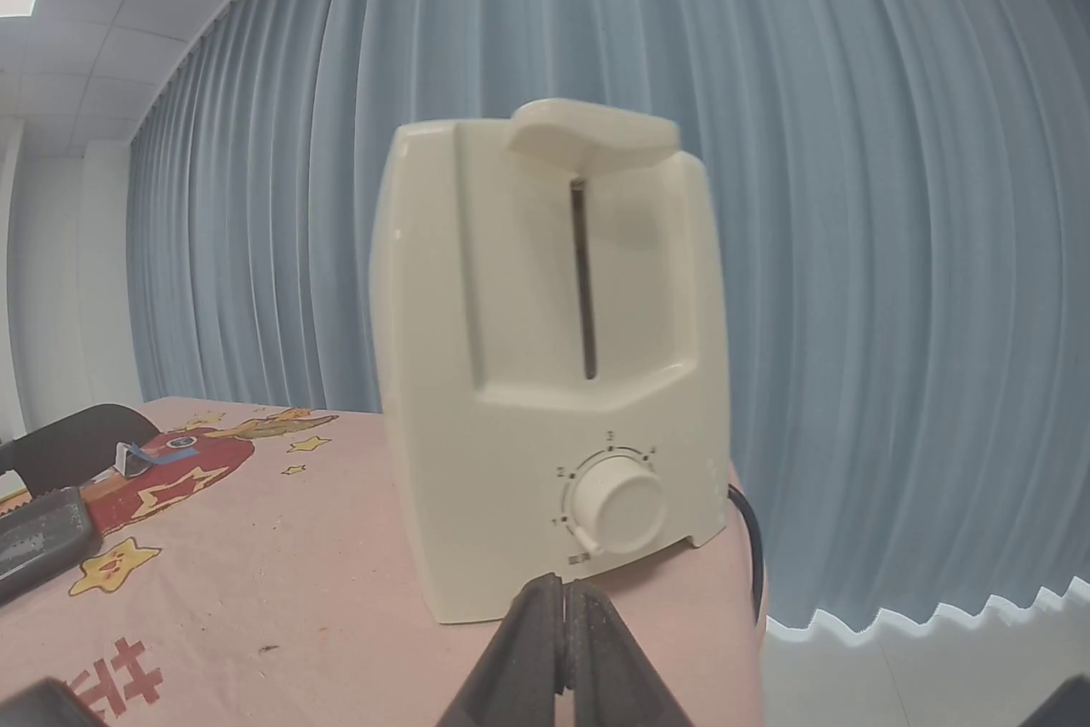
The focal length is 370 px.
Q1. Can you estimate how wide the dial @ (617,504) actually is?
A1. 0.031m

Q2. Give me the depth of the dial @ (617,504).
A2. 0.110m

